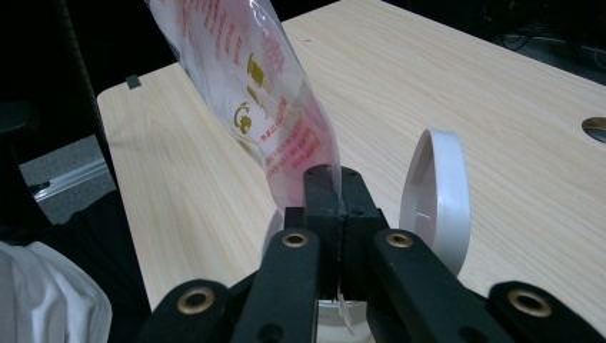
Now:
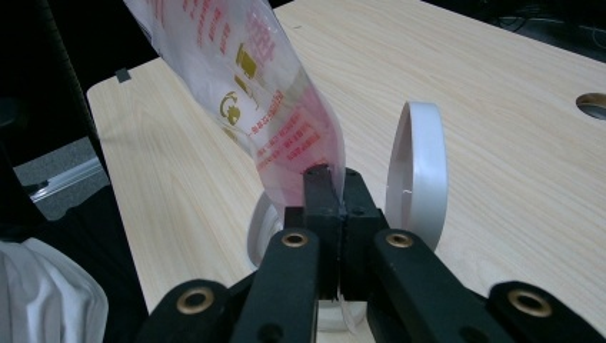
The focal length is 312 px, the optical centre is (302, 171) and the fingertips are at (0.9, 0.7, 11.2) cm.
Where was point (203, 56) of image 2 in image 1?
[221, 69]
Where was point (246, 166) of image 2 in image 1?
[255, 177]
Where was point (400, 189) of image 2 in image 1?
[414, 211]
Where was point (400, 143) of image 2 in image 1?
[417, 167]
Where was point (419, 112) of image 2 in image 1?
[440, 140]
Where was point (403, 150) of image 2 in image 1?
[419, 174]
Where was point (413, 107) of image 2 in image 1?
[435, 135]
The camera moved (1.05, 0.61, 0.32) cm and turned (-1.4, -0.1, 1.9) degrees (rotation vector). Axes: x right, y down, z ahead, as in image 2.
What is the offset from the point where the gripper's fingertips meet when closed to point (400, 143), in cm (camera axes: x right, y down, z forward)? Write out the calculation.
Match in image 1: (417, 167)
Lens distortion: small
With the camera's turn undone = (417, 167) rotated by (1.4, 0.1, -1.9) degrees = (417, 156)
Disparity in x = 417 - 400 = 17 px
Pixels from centre = 417 - 302 = 115 px
Depth = (focal length × move right - pixels from centre × move ahead) / disparity = (312 × 1.05 - 115 × 0.32) / 17 = (327.6 - 36.8) / 17 = 290.8 / 17 = 17.1 cm
Right of the camera = (x - centre x) × depth / focal length = (400 - 302) × 17.1 / 312 = 5.4 cm
Down from the camera = (y - centre y) × depth / focal length = (143 - 171) × 17.1 / 312 = -1.5 cm
Offset = (right, down, depth) - fingertips = (5.4, -1.5, 17.1) - (0.9, 0.7, 11.2) = (4.5, -2.2, 5.9) cm
Would the fingertips close on that exact spot? no
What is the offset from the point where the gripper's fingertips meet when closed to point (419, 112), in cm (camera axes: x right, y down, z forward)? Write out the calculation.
Match in image 1: (440, 140)
Lens distortion: small
With the camera's turn undone = (440, 140) rotated by (1.4, 0.1, -1.9) degrees = (440, 128)
Disparity in x = 440 - 419 = 21 px
Pixels from centre = 440 - 302 = 138 px
Depth = (focal length × move right - pixels from centre × move ahead) / disparity = (312 × 1.05 - 138 × 0.32) / 21 = (327.6 - 44.16) / 21 = 283.44 / 21 = 13.5 cm
Right of the camera = (x - centre x) × depth / focal length = (419 - 302) × 13.5 / 312 = 5.1 cm
Down from the camera = (y - centre y) × depth / focal length = (112 - 171) × 13.5 / 312 = -2.6 cm
Offset = (right, down, depth) - fingertips = (5.1, -2.6, 13.5) - (0.9, 0.7, 11.2) = (4.2, -3.3, 2.3) cm
Would the fingertips close on that exact spot? no
